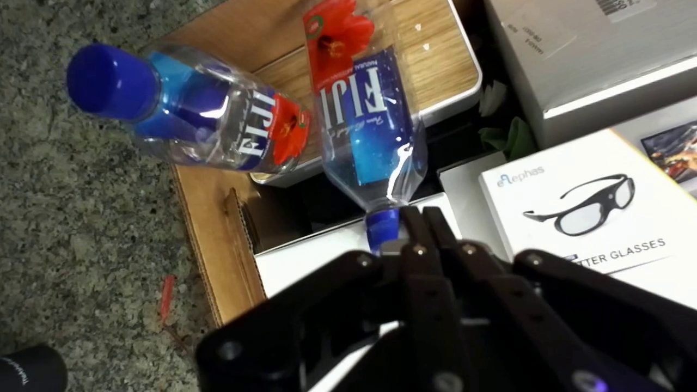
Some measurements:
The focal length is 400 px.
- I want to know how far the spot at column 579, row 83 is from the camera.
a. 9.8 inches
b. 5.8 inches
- a
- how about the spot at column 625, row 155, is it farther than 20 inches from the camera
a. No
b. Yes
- a
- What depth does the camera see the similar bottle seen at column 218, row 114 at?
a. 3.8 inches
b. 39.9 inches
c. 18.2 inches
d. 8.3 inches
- d
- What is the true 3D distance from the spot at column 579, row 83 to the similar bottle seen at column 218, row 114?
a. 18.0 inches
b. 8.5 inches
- b
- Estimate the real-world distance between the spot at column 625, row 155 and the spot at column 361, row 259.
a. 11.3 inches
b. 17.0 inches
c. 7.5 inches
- c
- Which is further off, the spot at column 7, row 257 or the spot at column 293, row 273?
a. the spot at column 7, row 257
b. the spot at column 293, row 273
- a
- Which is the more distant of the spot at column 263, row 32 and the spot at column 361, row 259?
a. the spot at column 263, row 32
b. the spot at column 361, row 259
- a
